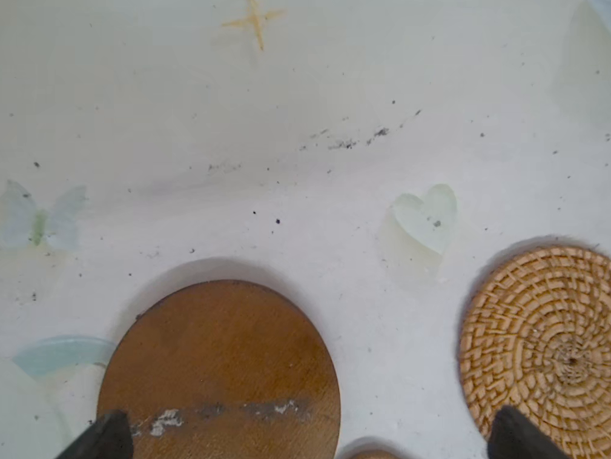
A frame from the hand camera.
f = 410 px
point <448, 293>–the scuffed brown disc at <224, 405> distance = 0.118 meters
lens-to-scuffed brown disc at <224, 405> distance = 0.191 meters
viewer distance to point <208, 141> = 0.212 meters
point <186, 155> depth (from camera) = 0.211 meters
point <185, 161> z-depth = 0.211 meters
